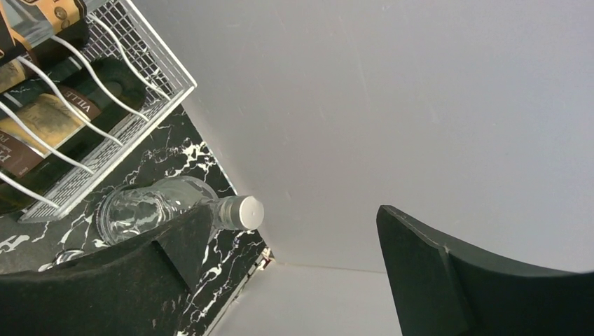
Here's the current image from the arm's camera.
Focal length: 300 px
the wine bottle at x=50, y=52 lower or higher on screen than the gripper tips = higher
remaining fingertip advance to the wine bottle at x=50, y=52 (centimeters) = 22.6
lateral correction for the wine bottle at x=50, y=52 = left
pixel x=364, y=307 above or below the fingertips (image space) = below
